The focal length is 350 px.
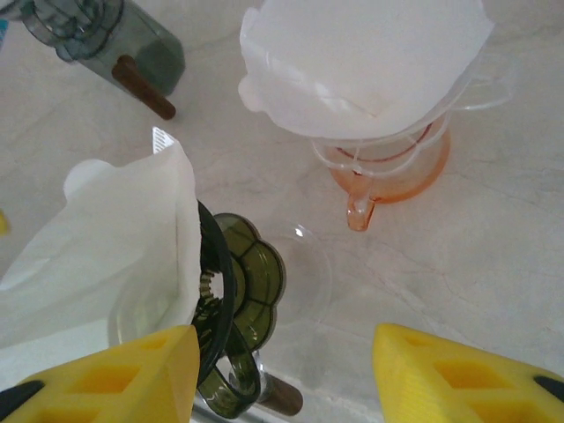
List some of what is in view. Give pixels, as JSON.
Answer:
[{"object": "dripper", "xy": [239, 282]}]

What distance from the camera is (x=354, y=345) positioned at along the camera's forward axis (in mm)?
299

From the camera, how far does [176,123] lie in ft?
1.344

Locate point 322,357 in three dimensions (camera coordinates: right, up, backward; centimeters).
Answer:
(4.0, -12.9, -30.7)

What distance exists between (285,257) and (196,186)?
132 mm

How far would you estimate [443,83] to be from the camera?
137 millimetres

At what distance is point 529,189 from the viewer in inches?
10.65

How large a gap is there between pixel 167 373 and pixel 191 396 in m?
0.022

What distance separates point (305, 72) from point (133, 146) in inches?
12.06

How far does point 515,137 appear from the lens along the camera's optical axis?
0.280m

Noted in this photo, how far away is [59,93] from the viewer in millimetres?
498

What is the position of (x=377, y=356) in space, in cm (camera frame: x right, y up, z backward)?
(2.6, -3.7, -8.9)

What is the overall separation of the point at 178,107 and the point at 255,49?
270mm

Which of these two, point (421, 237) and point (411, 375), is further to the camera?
point (421, 237)

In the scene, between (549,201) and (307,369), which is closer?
(549,201)

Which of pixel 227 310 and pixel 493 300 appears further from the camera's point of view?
pixel 493 300

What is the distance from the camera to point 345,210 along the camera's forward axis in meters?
0.321

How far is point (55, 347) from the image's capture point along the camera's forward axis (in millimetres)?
163
